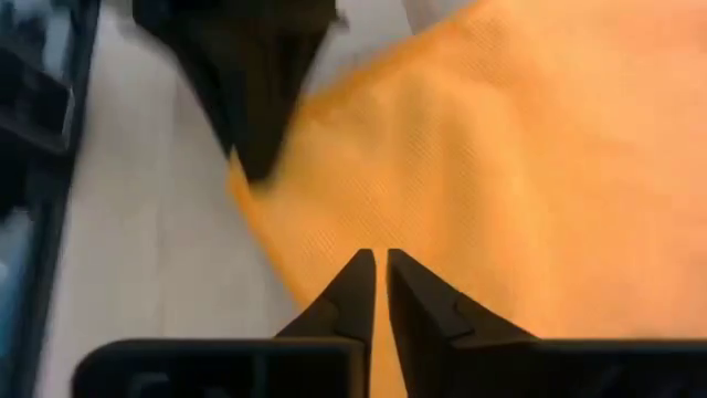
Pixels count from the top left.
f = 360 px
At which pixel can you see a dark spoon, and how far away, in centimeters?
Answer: I can't spot any dark spoon.
What's the camera's distance to the point at (x=363, y=88)? (Unit: centimeters) No need to be exact.
Answer: 17 cm, roughly.
Find the cloth and give the pixel.
Answer: (x=464, y=166)
Which one's nearer, the point at (x=510, y=115) or the point at (x=531, y=259)?
Answer: The point at (x=531, y=259).
